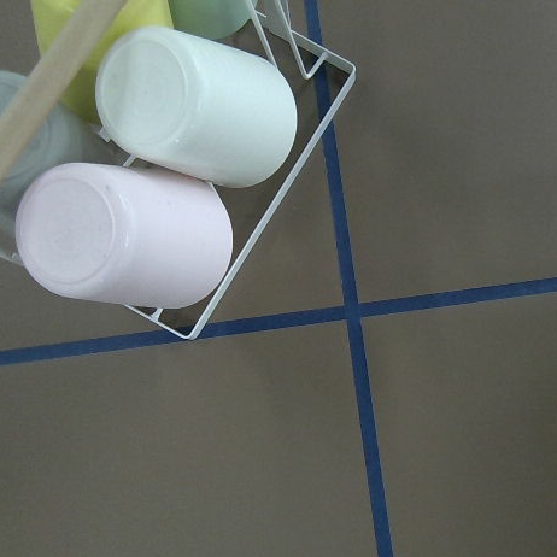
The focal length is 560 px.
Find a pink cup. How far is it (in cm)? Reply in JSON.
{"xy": [107, 234], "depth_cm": 22.7}
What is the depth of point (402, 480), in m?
0.375
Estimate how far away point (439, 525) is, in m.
0.371
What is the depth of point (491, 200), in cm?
40.2
